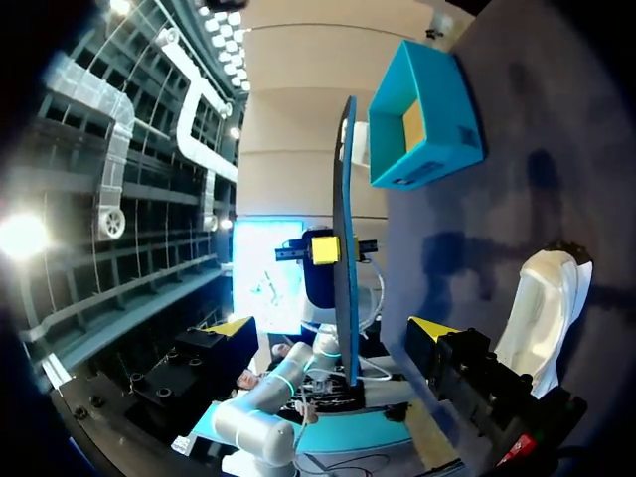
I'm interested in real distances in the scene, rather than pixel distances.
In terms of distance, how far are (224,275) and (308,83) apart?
6.08 metres

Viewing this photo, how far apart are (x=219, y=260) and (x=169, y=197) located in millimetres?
2798

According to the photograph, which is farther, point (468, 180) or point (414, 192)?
point (414, 192)

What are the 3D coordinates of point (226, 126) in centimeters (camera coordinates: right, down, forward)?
(-328.5, -363.4, 511.9)

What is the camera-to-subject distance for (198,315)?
203.05 inches

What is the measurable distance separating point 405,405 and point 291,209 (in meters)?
2.65

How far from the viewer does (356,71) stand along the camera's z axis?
1596 mm

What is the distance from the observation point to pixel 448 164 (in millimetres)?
369

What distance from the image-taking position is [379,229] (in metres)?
2.05

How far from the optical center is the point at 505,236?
267mm

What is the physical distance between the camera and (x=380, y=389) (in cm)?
114.1

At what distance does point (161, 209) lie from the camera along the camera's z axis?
3.92 meters

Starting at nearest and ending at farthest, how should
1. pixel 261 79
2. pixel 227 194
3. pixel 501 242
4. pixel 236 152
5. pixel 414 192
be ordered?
pixel 501 242 < pixel 414 192 < pixel 261 79 < pixel 236 152 < pixel 227 194

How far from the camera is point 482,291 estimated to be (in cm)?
32.0

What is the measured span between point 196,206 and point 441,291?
6.58 metres

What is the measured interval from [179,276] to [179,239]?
3.528 feet

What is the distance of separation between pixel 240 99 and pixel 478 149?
716.0 centimetres

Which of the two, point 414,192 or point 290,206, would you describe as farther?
point 290,206

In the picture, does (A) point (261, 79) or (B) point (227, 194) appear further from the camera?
(B) point (227, 194)

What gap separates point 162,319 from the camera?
3605 mm

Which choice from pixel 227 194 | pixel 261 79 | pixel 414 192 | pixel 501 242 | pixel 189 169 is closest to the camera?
pixel 501 242

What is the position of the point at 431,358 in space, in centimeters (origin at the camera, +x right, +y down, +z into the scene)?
(4.5, 5.2, 7.8)

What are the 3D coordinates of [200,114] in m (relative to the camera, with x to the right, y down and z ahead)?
(-3.684, -3.610, 4.132)
